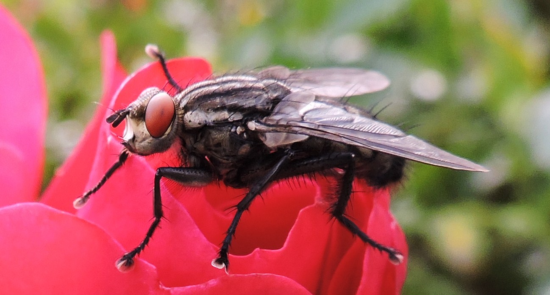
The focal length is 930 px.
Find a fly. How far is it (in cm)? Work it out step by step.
Pixel: (268, 137)
Endpoints: (106, 121), (486, 171)
Size in pixels = sqrt((486 - 106)^2 + (171 - 121)^2) = 383 px
True size: about 1.4 cm
Distance = focal length * true size / size in pixels = 930 * 1.4 / 383 = 3.4 cm
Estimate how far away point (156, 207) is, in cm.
2.7
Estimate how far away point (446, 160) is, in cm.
3.1
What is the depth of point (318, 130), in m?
0.034
